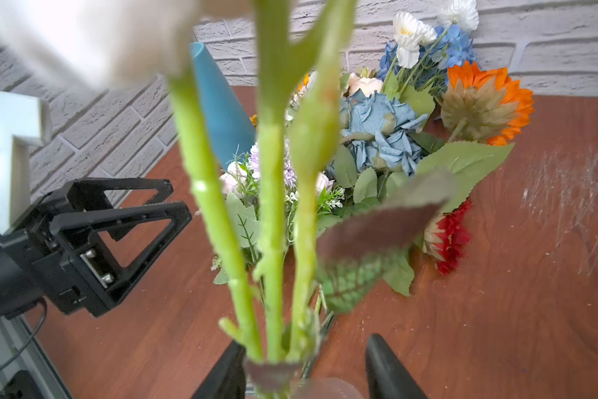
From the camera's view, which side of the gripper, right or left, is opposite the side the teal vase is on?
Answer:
right
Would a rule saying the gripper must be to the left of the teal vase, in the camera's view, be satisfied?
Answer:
no
